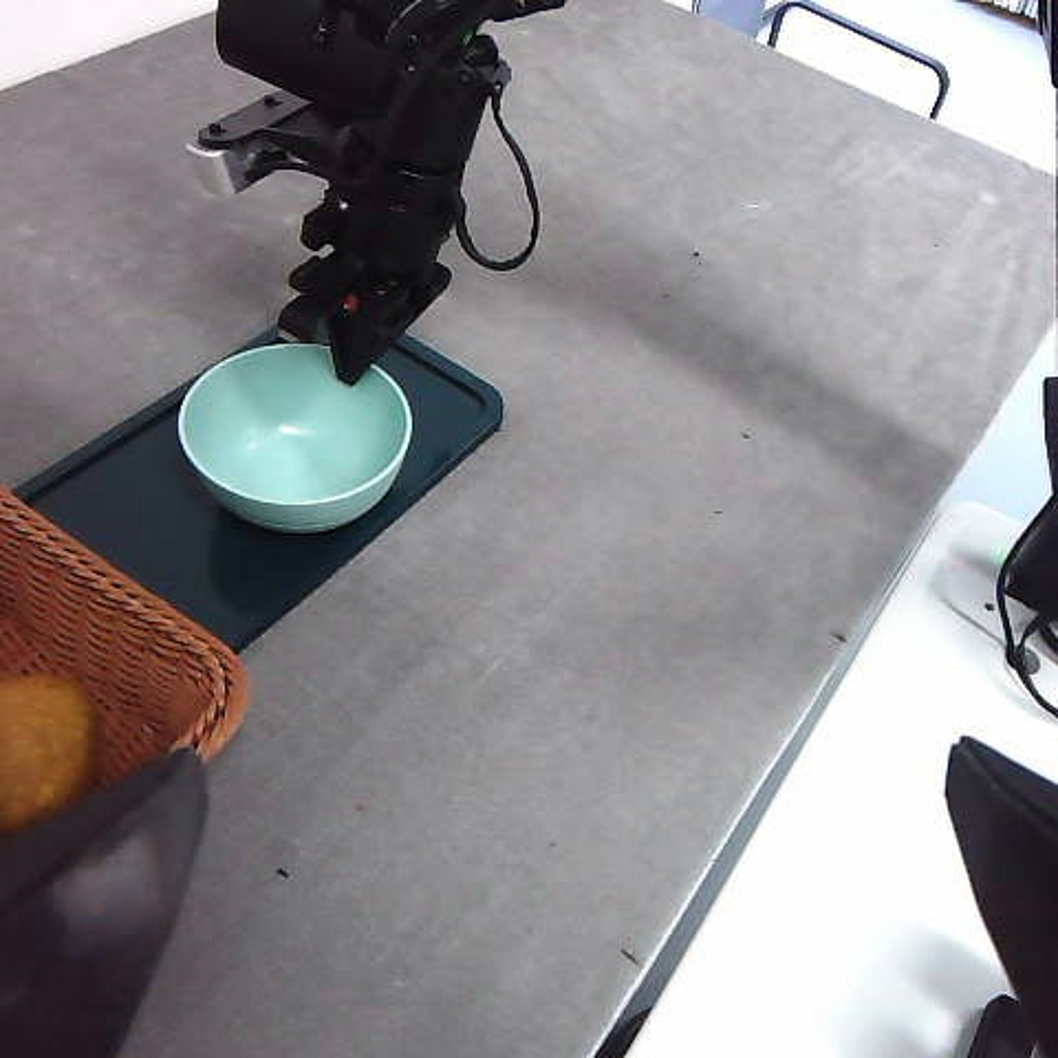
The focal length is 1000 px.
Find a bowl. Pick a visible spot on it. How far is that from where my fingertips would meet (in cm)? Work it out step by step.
Where the fingertips would meet: pixel (589, 770), depth: about 12.3 cm
Bowl: pixel (294, 433), depth: about 60.0 cm
Forward = object depth - fingertip depth = 60.0 - 12.3 = 47.7 cm
Right of the fingertips: about -17.3 cm
Down from the fingertips: about -8.8 cm
Total distance = sqrt(forward^2 + right^2 + down^2) = sqrt(47.7^2 + (-17.3)^2 + (-8.8)^2) = 51.5 cm
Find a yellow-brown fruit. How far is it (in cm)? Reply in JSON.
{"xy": [20, 752], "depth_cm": 41.2}
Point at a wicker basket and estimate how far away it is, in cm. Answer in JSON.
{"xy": [126, 640], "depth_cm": 46.2}
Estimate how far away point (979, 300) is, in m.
0.81
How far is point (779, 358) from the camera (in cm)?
72.6
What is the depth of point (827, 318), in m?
0.76
